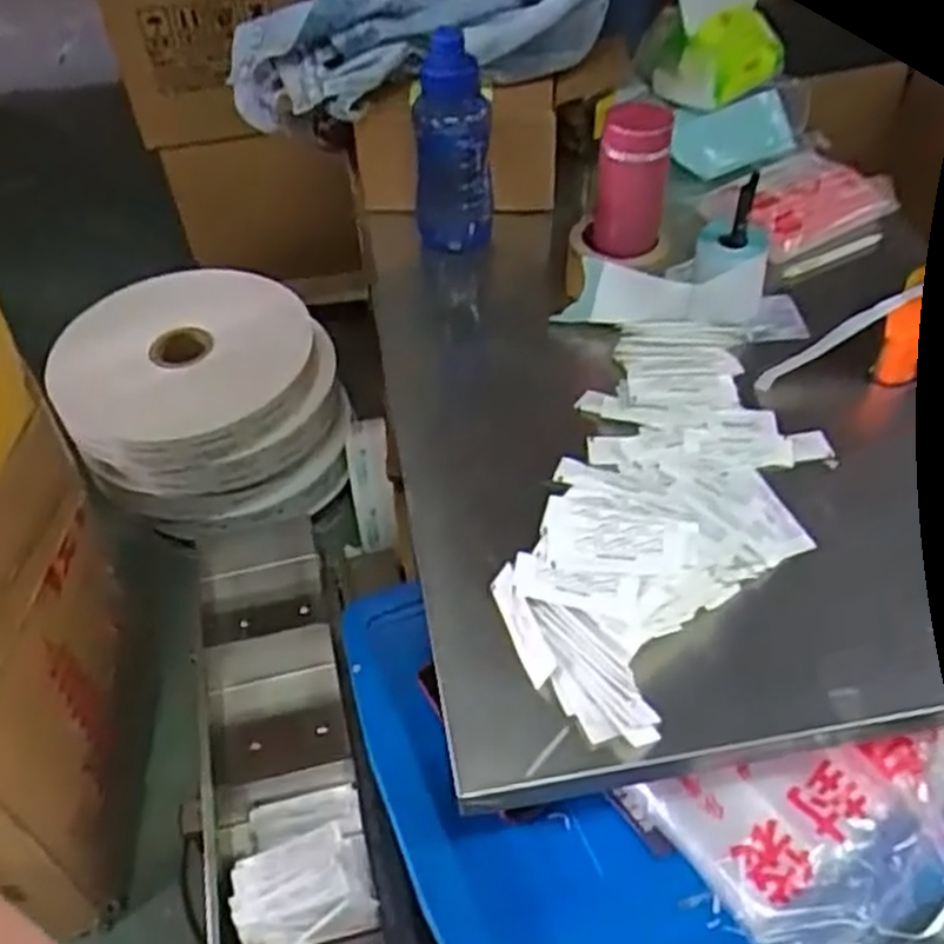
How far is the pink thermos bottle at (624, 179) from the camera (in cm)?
88.8
